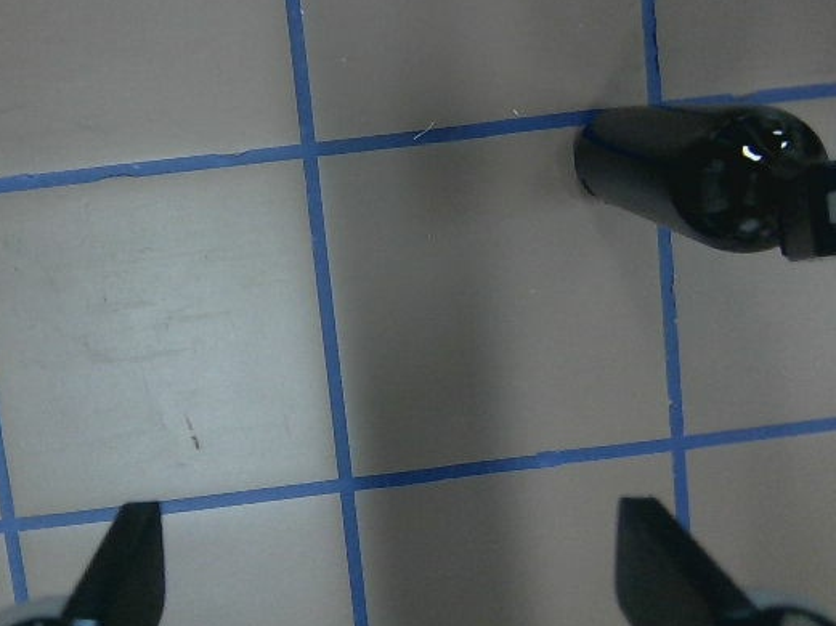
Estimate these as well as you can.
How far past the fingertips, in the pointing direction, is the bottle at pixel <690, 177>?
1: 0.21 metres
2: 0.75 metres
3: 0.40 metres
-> 1: 0.21 metres
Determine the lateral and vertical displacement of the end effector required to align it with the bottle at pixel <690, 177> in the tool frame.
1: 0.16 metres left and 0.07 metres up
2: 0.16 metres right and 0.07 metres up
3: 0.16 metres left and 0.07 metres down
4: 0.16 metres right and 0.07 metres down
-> 2: 0.16 metres right and 0.07 metres up
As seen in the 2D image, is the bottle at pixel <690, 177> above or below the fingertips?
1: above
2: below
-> 1: above
